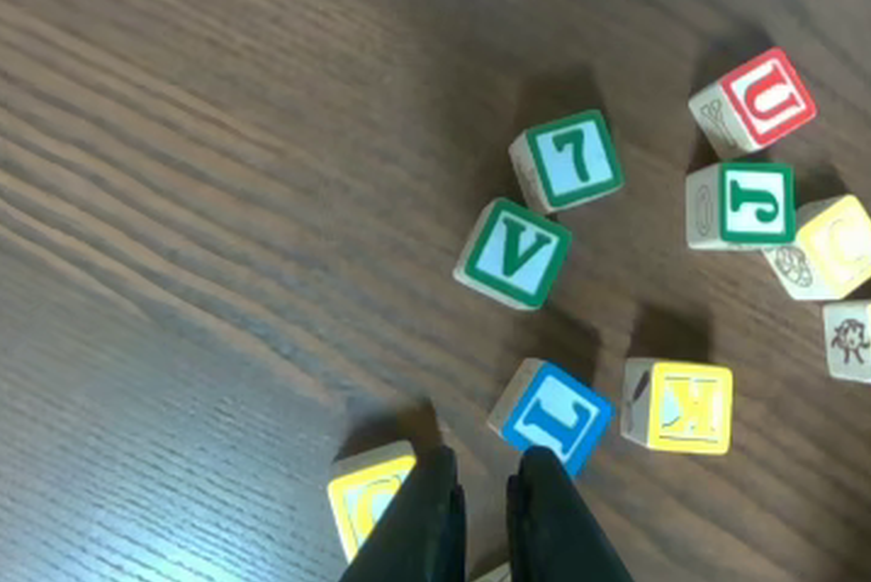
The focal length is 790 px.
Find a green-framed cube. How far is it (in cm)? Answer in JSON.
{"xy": [514, 249], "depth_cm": 27.3}
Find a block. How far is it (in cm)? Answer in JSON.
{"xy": [553, 415], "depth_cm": 26.9}
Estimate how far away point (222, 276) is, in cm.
28.6
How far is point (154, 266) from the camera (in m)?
0.283
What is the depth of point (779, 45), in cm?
33.1
